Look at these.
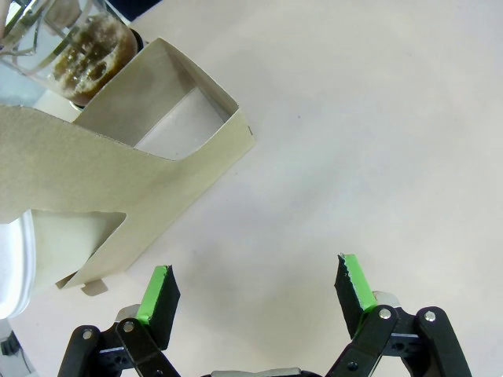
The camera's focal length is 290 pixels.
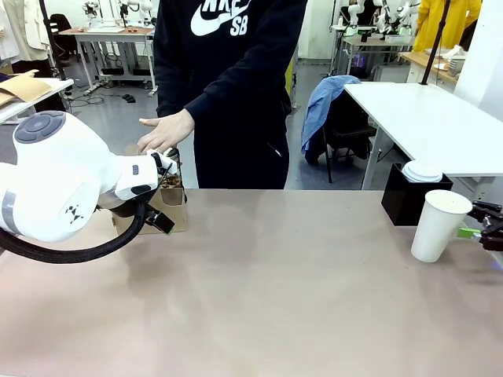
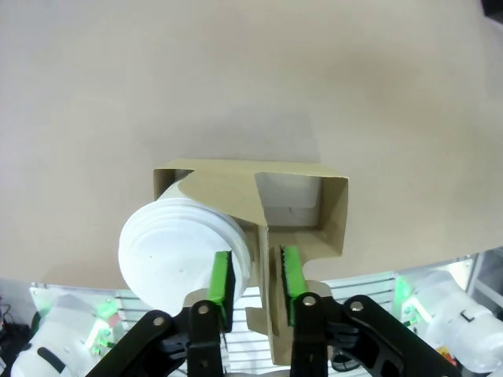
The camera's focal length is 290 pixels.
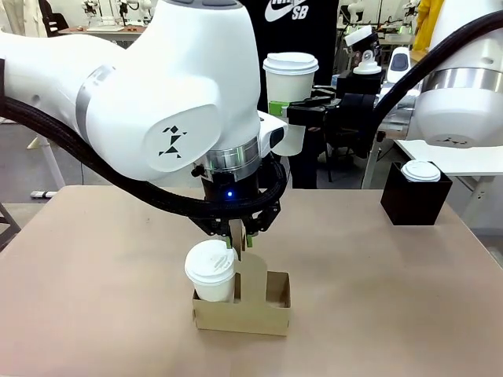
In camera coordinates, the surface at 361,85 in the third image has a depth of 0.324 metres.
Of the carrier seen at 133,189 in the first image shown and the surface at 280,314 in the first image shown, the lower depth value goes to the carrier seen at 133,189 in the first image shown.
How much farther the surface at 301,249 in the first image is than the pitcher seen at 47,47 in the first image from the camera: 0.094 metres.
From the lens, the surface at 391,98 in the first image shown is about 0.233 metres away.
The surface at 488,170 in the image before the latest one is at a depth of 0.363 metres.
